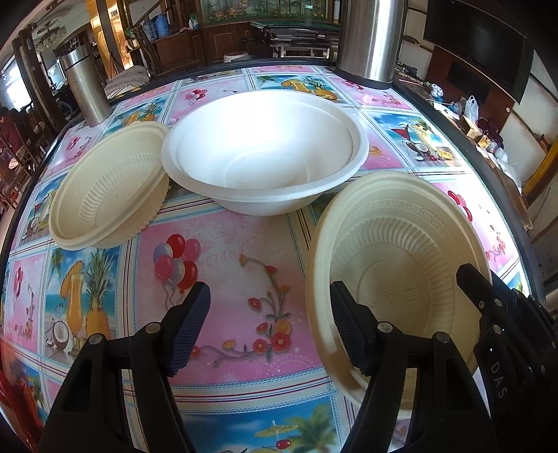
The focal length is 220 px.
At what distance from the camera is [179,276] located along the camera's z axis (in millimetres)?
144

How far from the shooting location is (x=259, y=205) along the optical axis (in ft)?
0.404

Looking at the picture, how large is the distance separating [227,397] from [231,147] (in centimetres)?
20.5

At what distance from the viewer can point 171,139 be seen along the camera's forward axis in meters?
0.142

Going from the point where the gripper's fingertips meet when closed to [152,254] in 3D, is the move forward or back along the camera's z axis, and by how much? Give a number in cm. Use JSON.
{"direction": "forward", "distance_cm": 2.2}

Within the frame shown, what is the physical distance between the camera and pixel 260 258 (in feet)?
0.493

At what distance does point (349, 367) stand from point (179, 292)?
0.118 metres

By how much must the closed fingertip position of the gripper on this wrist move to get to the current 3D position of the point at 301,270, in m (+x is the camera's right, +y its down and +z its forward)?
(0.023, -0.006, 0.015)

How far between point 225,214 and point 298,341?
0.360 ft

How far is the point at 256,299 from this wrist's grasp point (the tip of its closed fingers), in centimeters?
1.5

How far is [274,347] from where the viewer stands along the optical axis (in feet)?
0.393

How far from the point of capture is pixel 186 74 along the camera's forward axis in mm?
373

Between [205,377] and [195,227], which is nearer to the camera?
[205,377]

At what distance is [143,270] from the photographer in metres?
0.146

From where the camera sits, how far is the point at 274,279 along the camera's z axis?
5.61 inches

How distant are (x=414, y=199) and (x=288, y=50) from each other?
79.94 inches

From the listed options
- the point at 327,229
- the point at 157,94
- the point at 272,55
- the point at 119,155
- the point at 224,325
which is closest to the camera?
the point at 327,229

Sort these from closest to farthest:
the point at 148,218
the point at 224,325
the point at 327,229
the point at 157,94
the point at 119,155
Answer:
the point at 327,229 → the point at 224,325 → the point at 148,218 → the point at 119,155 → the point at 157,94

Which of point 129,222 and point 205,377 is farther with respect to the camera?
point 129,222

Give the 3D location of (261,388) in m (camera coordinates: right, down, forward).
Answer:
(-0.004, 0.099, 0.106)

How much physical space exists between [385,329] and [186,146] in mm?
172

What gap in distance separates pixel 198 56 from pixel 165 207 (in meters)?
3.046

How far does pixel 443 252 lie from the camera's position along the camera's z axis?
0.123 m

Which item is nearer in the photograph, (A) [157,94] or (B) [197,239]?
(B) [197,239]

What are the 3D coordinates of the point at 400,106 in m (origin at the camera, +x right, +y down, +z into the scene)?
(0.241, -0.221, 0.289)

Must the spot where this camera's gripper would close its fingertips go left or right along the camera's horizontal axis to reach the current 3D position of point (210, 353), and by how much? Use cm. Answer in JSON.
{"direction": "left", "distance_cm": 3.6}

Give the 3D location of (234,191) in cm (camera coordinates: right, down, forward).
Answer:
(-1.6, -1.8, 10.5)
